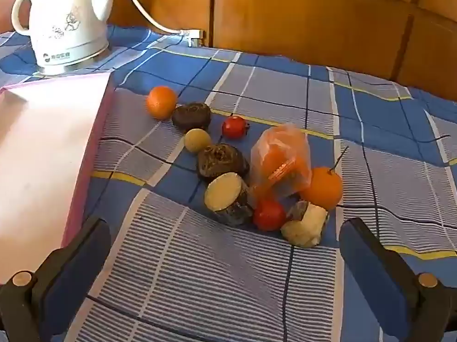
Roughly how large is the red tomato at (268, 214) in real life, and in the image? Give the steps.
Real span ≈ 2.6 cm
Edge pixels: (253, 214), (286, 214)
Span in the image = 286 - 253 = 33 px
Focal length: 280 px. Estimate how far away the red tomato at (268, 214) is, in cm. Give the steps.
Distance from the camera = focal length · real span / span in the image = 280 · 2.6 / 33 = 22.1 cm
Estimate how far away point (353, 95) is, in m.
0.425
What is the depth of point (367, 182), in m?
0.273
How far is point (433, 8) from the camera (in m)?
0.394
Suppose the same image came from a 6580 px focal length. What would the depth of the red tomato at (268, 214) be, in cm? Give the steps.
Distance from the camera = focal length · real span / span in the image = 6580 · 2.6 / 33 = 518.4 cm
